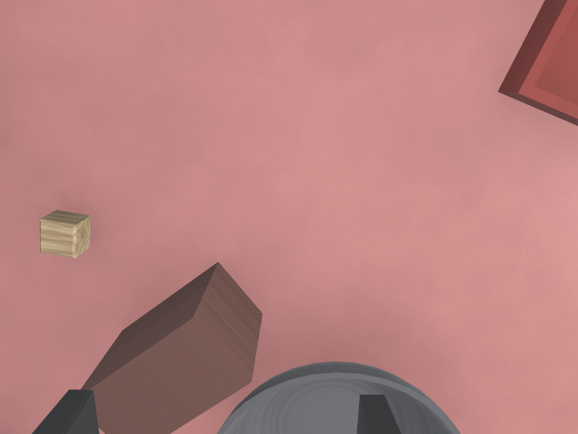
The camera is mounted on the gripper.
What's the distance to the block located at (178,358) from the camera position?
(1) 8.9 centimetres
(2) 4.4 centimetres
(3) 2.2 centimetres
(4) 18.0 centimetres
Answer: 4
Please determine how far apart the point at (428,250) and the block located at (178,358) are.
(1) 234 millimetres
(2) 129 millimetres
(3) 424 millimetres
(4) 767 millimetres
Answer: 2
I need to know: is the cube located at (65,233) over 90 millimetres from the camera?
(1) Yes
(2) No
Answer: 1
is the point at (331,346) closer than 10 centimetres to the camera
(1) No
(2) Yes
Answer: 1
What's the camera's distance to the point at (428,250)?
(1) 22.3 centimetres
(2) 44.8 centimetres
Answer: 1
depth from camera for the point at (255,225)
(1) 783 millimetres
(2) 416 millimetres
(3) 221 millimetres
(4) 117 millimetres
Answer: 3
